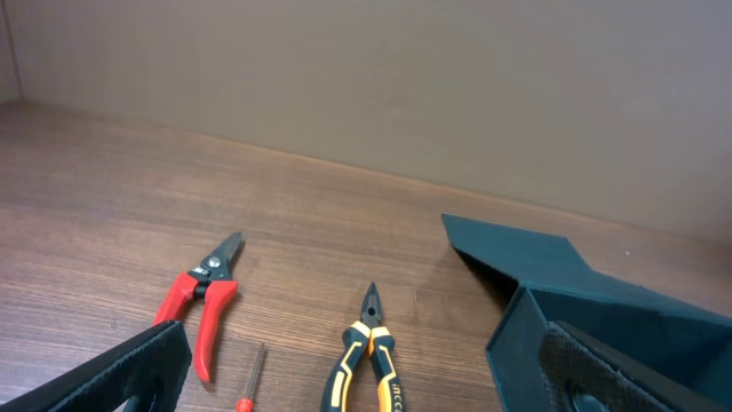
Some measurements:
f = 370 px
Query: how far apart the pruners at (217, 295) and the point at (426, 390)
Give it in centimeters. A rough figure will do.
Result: 18
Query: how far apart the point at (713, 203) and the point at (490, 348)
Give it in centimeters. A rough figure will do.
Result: 60
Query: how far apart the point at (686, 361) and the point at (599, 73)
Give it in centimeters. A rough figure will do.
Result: 40
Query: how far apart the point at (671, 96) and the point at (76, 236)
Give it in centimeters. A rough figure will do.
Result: 79
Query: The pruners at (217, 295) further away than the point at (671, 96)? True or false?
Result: False.
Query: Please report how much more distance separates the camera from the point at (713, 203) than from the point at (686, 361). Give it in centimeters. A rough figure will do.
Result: 33
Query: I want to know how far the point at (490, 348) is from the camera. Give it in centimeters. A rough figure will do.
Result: 33
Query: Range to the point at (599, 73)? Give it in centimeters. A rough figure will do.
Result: 54
